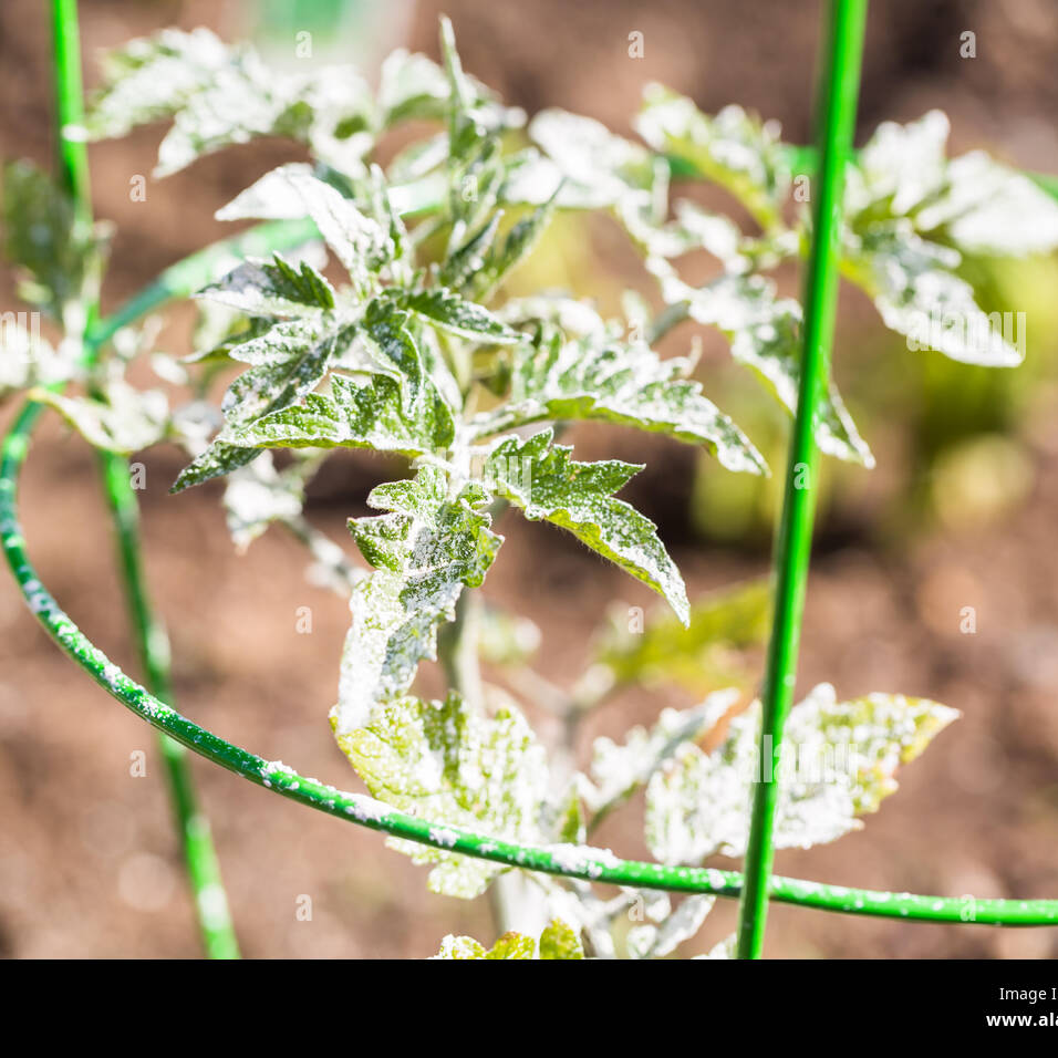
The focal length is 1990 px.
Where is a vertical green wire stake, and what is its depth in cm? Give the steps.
Pixel: (163, 687)
Edge pixels: (106, 454), (222, 955)
Apparent span = sqrt((222 - 106)^2 + (955 - 454)^2) = 514 px
True span ≈ 13.0 cm
Distance = focal length * true span / apparent span = 1990 * 13.0 / 514 = 50.3 cm
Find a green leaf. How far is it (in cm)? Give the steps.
Pixel: (807, 776)
Edge pixels: (645, 828), (956, 713)
Apparent span = sqrt((956 - 645)^2 + (828 - 713)^2) = 332 px
True span ≈ 6.6 cm
Distance = focal length * true span / apparent span = 1990 * 6.6 / 332 = 39.6 cm
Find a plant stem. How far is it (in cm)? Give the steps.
Pixel: (463, 650)
Edge pixels: (463, 588), (473, 712)
Apparent span = sqrt((473 - 463)^2 + (712 - 588)^2) = 124 px
True span ≈ 2.6 cm
Distance = focal length * true span / apparent span = 1990 * 2.6 / 124 = 41.7 cm
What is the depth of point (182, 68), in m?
0.426
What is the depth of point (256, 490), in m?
0.413
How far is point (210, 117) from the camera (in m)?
0.417
